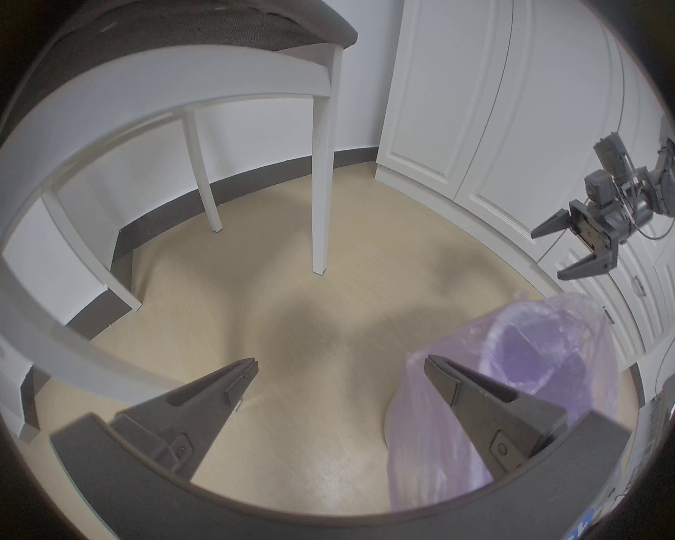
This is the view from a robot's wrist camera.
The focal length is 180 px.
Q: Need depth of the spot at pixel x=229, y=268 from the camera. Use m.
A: around 0.425 meters
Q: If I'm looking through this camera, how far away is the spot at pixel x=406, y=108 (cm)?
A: around 52.9 centimeters
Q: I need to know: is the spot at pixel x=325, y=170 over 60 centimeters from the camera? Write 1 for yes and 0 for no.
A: 0
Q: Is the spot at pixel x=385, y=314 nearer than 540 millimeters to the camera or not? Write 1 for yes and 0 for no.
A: 1
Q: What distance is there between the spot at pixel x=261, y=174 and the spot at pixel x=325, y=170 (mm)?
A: around 544 millimeters
